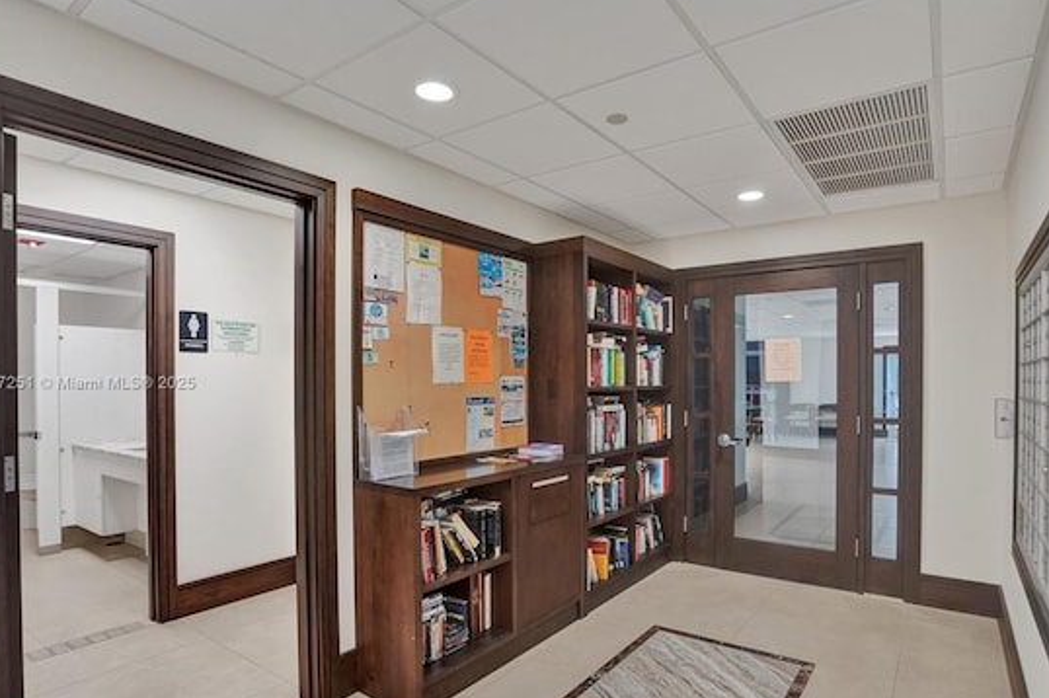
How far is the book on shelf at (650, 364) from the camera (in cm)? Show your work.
Endpoints: (645, 340), (643, 386)
Real size ≈ 34.3 cm
Apparent size = √((645 - 643)² + (386 - 340)²) = 46 px
Focal length ≈ 600 px
Depth = focal length × real size / apparent size = 600 × 34.3 / 46 = 447.4 cm
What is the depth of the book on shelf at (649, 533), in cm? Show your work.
Endpoints: (648, 512), (649, 555)
Real size ≈ 31.8 cm
Apparent size = √((649 - 648)² + (555 - 512)²) = 43 px
Depth = focal length × real size / apparent size = 600 × 31.8 / 43 = 443.7 cm
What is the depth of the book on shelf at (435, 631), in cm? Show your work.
Endpoints: (434, 593), (434, 662)
Real size ≈ 31.9 cm
Apparent size = 662 - 593 = 69 px
Depth = focal length × real size / apparent size = 600 × 31.9 / 69 = 277.4 cm
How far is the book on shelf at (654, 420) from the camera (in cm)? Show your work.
Endpoints: (654, 403), (654, 443)
Real size ≈ 30.1 cm
Apparent size = 443 - 403 = 40 px
Depth = focal length × real size / apparent size = 600 × 30.1 / 40 = 451.5 cm
